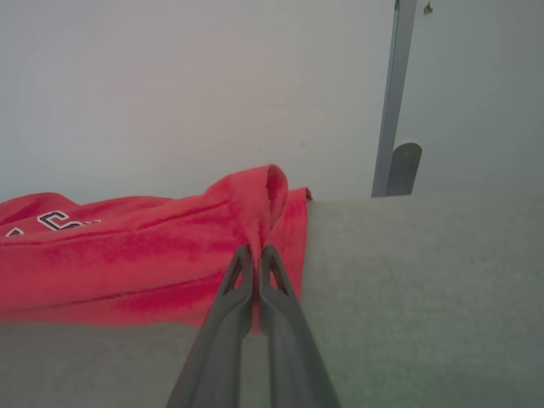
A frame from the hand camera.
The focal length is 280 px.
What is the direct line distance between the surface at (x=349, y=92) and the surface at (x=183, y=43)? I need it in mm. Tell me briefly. 208 mm or so.
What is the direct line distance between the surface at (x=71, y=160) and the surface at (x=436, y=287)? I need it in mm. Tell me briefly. 529 mm or so.
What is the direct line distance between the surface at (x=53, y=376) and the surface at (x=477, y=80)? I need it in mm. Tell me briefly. 572 mm or so.
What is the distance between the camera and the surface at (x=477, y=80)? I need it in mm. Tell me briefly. The depth is 408 mm.
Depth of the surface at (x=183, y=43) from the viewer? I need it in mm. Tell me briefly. I'd say 312 mm.
